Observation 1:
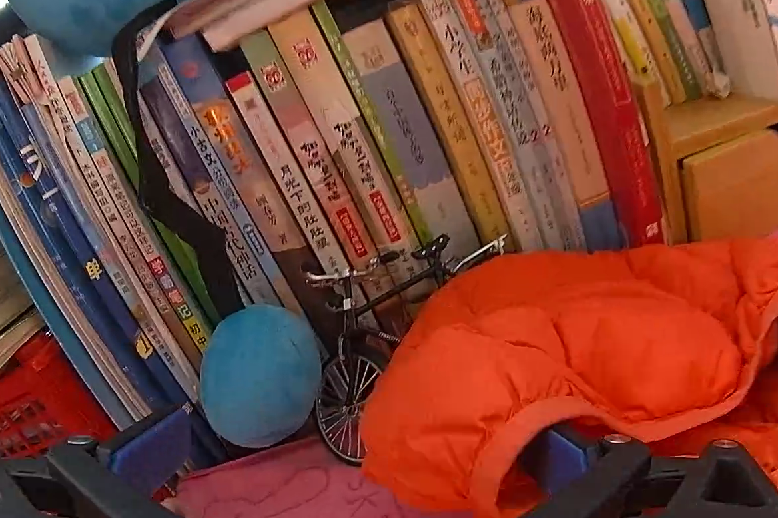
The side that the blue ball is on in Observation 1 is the left.
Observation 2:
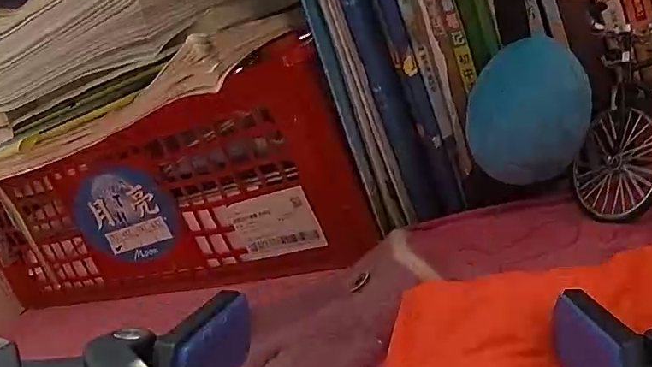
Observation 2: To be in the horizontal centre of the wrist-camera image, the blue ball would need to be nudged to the left.
